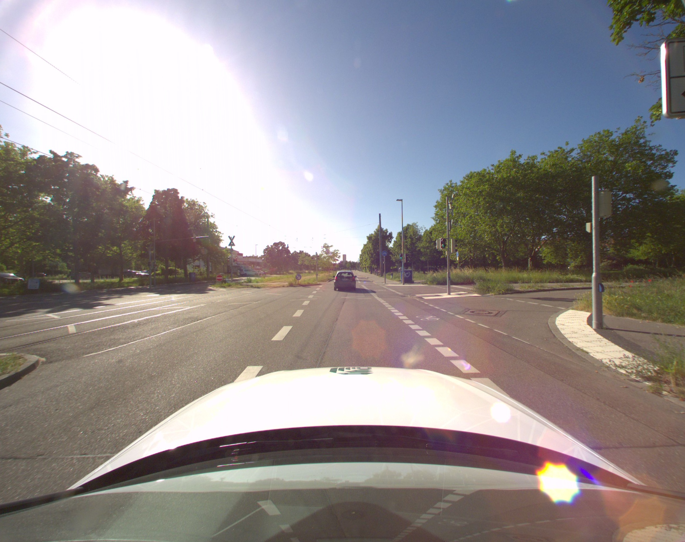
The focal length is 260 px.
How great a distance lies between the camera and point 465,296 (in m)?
13.6

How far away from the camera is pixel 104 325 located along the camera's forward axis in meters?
7.64

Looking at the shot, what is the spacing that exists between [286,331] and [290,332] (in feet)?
0.58

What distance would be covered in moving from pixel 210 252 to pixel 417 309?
1978 inches

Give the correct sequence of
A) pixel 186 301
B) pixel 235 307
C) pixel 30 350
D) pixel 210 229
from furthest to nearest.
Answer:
pixel 210 229 → pixel 186 301 → pixel 235 307 → pixel 30 350

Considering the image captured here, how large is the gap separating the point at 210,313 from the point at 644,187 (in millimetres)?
38559

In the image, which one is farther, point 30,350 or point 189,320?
point 189,320

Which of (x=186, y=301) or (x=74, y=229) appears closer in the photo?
(x=186, y=301)

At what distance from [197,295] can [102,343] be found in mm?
12050

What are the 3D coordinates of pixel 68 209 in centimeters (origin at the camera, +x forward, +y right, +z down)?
(2623, -2857, -600)

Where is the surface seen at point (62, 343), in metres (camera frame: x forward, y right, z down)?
(5.68, -6.32, 1.62)

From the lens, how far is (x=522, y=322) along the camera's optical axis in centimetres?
691

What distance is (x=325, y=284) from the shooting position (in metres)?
27.9

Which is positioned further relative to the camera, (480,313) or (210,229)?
(210,229)

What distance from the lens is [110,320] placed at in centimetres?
853

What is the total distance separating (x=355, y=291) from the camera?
18939 millimetres

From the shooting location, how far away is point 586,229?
6052 mm

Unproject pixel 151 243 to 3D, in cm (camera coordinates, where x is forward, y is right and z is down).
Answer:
(3593, -2750, -358)

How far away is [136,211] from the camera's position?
108ft

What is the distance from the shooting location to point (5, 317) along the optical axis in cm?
942

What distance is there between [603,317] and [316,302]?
1010cm

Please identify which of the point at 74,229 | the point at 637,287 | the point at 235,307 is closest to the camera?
the point at 637,287

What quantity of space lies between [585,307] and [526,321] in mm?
2801
